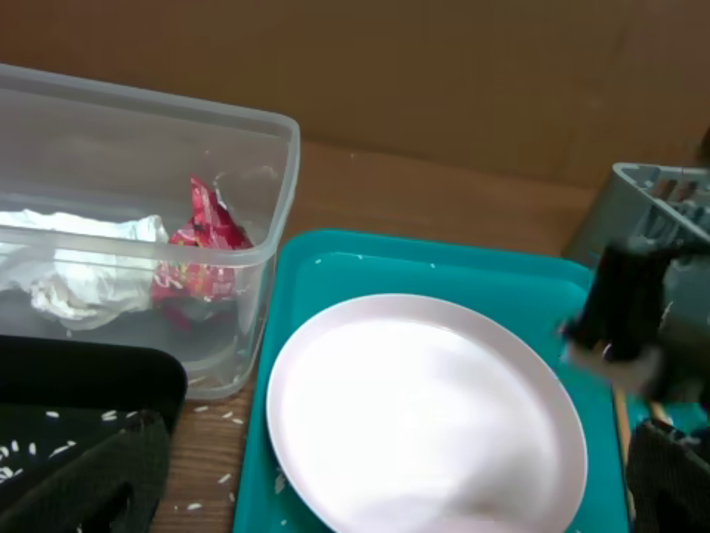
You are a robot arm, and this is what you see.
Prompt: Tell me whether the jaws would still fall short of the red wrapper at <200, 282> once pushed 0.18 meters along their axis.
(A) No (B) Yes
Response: A

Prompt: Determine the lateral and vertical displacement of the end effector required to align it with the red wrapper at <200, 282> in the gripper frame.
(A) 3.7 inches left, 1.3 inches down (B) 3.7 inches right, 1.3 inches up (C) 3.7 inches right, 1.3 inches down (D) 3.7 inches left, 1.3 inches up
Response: A

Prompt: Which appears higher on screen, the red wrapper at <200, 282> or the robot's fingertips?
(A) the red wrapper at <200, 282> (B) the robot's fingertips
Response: A

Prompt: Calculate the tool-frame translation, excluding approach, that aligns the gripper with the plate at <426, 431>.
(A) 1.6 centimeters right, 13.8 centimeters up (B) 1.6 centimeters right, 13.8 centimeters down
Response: B

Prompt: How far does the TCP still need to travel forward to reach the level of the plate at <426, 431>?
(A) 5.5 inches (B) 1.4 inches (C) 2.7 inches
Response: A

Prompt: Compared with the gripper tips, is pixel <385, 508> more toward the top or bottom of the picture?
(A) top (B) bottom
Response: B

